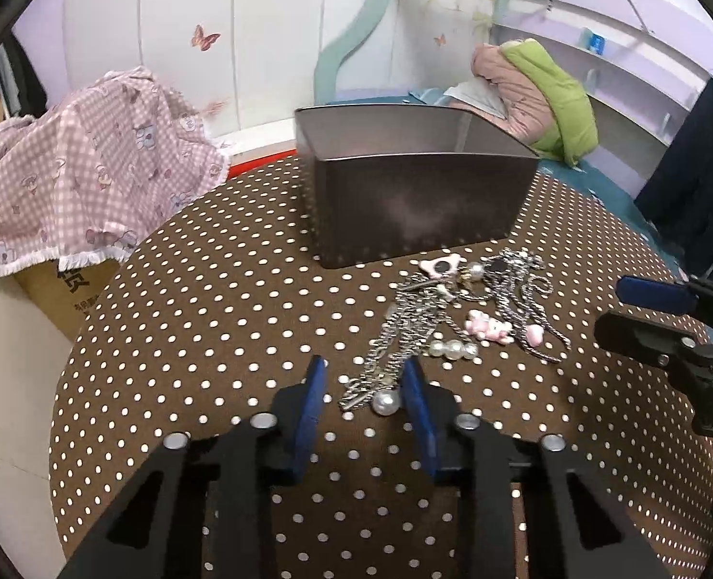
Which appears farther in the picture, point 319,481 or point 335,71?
point 335,71

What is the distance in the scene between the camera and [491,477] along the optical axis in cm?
5.1

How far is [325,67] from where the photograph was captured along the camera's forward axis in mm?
1085

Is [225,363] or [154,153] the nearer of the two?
[225,363]

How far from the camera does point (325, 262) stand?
167 mm

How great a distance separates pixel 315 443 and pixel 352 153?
0.198m

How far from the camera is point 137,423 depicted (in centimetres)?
10.3

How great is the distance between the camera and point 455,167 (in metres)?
0.137

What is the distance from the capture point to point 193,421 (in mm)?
109

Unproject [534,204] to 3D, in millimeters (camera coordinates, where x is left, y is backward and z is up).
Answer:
(-167, -233, 81)

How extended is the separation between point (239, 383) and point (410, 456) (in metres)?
0.082

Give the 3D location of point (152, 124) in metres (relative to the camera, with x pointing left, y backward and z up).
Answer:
(0.638, -0.650, 0.514)

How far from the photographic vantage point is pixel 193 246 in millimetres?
181

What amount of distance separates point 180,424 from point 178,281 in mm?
91

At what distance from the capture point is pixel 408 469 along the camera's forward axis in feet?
0.334

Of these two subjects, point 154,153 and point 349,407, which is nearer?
point 349,407

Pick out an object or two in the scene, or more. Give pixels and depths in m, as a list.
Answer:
- brown polka-dot table (219, 320): 0.145 m
- dark metal box (412, 200): 0.147 m
- large pearl (383, 402): 0.114 m

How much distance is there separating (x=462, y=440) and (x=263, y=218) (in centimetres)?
18.6
